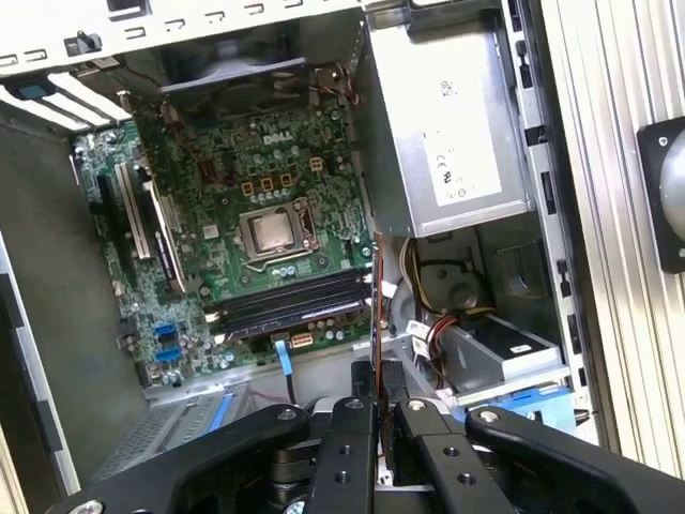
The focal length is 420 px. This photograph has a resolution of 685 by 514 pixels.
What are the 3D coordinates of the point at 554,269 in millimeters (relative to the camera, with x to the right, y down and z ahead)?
(134, 5, 265)

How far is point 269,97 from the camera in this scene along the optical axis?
0.308 metres

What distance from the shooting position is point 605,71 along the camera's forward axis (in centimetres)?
42.9

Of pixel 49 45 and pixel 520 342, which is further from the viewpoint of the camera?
pixel 520 342

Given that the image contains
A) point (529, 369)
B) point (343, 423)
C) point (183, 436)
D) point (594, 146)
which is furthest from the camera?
point (594, 146)

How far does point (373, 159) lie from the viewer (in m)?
0.343

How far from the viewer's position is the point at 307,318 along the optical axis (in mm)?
383

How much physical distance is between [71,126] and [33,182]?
0.241ft

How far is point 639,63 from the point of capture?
43.0 cm

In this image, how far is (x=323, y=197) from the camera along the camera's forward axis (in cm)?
40.0

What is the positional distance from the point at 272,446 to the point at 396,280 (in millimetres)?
323

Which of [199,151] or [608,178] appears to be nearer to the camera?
[199,151]

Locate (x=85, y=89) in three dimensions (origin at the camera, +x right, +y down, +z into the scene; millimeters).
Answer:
(-182, -121, 295)

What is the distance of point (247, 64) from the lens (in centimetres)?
25.1

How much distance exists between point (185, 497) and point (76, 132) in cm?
39.4

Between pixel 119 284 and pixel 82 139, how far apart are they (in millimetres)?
134

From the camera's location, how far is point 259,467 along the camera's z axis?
10.4cm

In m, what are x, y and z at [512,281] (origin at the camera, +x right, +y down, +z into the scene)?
(0.110, 0.013, 0.276)

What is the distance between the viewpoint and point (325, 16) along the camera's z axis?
0.243 metres

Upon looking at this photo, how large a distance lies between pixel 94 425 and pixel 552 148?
1.216ft

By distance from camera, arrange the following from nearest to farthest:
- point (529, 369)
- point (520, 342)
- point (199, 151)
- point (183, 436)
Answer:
point (529, 369) < point (520, 342) < point (183, 436) < point (199, 151)

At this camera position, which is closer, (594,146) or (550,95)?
(550,95)

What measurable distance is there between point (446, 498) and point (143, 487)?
2.30 inches
